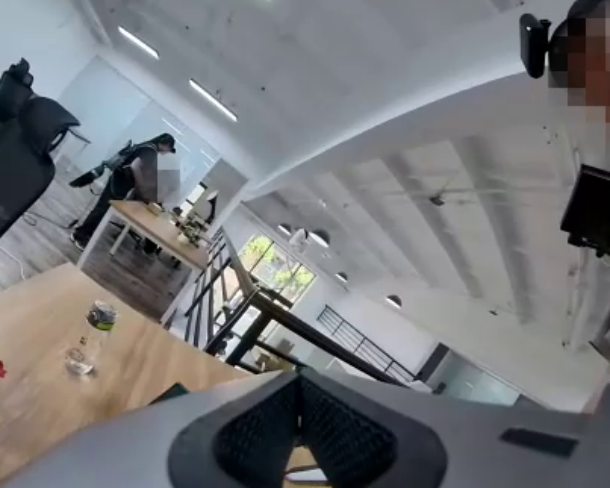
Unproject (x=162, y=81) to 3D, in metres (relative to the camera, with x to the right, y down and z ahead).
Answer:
(-3.066, -3.640, 3.943)

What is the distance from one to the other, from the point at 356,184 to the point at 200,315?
13.086ft

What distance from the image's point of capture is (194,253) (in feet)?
6.87

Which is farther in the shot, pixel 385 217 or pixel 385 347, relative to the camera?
pixel 385 347

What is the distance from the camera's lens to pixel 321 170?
220.3 centimetres

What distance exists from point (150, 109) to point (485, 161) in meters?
6.04

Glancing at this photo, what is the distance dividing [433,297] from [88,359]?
6.79 metres

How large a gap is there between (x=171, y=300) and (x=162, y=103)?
4331 millimetres

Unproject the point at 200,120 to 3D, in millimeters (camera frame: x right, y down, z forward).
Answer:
(-2321, -2821, 4559)

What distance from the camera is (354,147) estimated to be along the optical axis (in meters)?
1.55

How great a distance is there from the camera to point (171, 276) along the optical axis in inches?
127.64

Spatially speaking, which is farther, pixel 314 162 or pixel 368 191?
pixel 368 191

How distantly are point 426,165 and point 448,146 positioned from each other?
1.899ft

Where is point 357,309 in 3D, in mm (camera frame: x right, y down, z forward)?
(1598, 1964, 6625)

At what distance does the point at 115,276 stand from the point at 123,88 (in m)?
4.44

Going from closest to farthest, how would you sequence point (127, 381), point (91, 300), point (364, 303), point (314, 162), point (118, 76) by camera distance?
point (127, 381) < point (91, 300) < point (314, 162) < point (118, 76) < point (364, 303)

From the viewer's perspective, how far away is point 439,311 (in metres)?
5.44

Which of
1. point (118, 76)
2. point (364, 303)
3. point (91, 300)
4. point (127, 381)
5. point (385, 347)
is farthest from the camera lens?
point (364, 303)

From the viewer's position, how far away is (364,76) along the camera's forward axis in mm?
2529

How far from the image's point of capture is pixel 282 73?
10.898 feet

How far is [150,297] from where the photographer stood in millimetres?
2260

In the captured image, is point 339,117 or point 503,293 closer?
point 339,117

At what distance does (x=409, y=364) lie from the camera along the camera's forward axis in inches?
220.31
